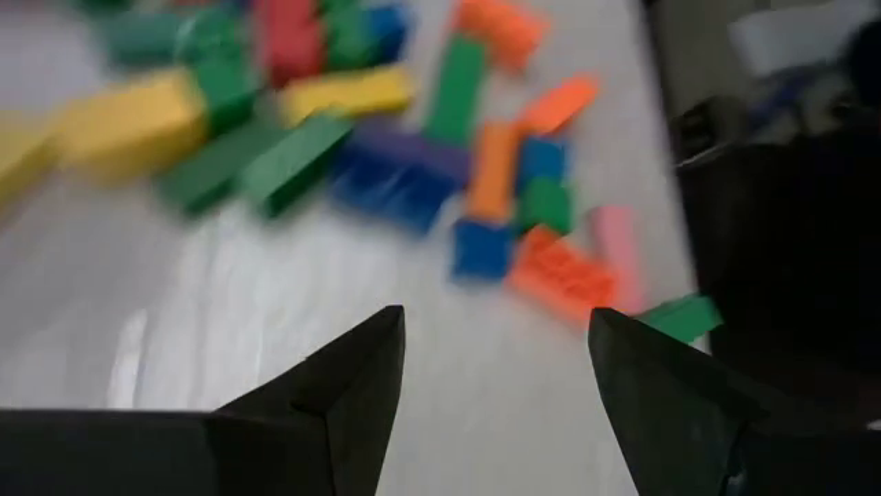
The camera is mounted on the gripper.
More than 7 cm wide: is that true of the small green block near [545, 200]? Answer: nope
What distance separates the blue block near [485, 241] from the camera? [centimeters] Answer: 26.0 cm from the camera.
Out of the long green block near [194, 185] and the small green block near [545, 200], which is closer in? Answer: The nearer one is the long green block.
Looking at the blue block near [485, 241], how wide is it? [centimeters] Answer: roughly 3.4 cm
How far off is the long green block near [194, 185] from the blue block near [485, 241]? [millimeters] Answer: 157 mm
